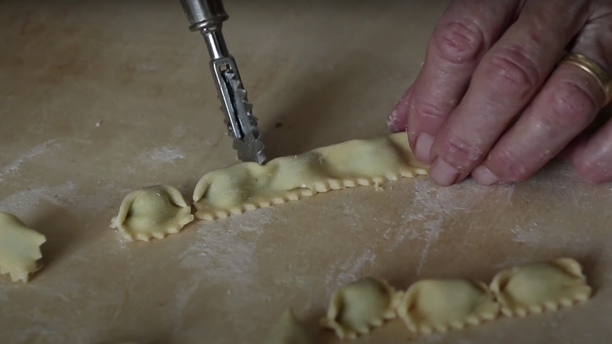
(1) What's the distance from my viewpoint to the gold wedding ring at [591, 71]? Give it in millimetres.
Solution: Approximately 359 millimetres.
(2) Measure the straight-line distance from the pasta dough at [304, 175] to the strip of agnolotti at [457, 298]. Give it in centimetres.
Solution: Approximately 8.8 centimetres.
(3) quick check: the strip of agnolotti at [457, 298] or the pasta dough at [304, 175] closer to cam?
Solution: The strip of agnolotti.
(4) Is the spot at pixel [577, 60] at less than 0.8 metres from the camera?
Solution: Yes.
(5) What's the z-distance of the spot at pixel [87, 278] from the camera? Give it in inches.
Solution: Approximately 14.7 inches.
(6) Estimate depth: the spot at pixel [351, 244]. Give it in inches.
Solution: Approximately 14.8 inches.
